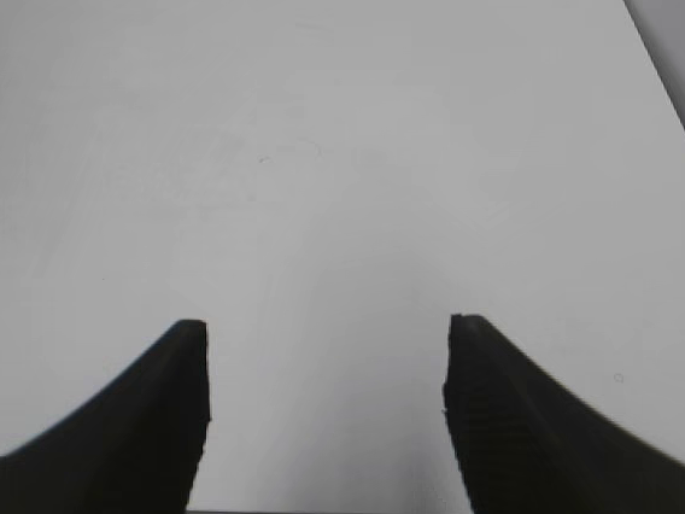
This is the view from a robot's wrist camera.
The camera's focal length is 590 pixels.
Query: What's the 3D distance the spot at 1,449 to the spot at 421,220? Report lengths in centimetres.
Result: 28.6 cm
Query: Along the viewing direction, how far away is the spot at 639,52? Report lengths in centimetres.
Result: 53.1 cm
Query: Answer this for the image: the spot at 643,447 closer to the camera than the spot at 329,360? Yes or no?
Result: Yes
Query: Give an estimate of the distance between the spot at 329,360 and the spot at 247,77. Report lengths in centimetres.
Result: 26.2 cm
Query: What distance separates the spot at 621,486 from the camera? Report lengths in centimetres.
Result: 6.7 cm
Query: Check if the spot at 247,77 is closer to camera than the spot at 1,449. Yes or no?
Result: No
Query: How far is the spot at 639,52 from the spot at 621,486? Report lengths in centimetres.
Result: 56.1 cm
